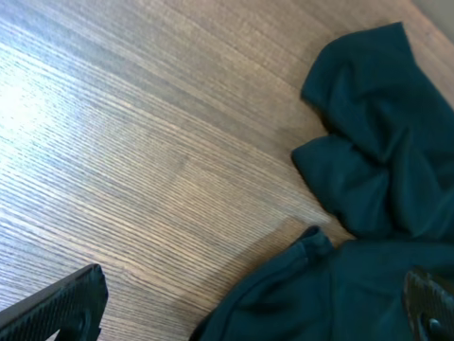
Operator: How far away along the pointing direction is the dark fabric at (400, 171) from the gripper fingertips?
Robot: approximately 0.181m
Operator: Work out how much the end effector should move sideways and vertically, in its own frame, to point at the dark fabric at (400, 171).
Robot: right: 0.132m, then down: 0.052m
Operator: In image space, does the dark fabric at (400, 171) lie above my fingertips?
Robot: yes
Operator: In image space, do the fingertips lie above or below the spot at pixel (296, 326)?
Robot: above
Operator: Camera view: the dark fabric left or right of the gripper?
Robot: right
